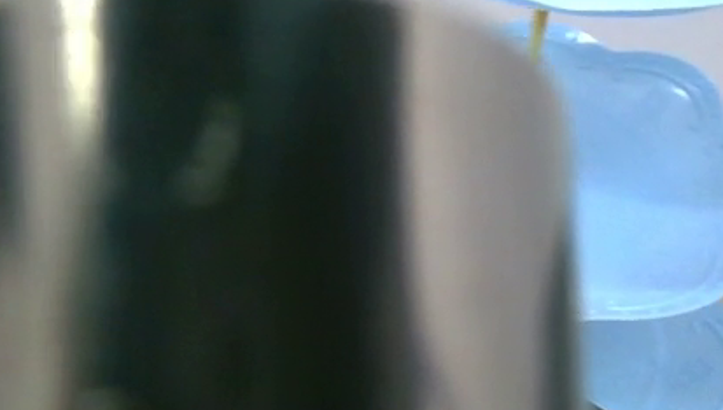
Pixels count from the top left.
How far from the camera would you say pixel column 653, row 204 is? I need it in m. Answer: 0.303 metres, roughly.
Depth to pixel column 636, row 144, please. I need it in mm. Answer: Pixel column 636, row 144 sits about 332 millimetres away.
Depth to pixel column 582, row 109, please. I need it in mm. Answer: Around 352 millimetres.
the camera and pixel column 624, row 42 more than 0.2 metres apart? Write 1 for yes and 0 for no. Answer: 1
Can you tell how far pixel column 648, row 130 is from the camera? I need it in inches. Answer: I'd say 13.3 inches.
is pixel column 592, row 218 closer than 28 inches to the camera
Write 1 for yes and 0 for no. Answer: 1
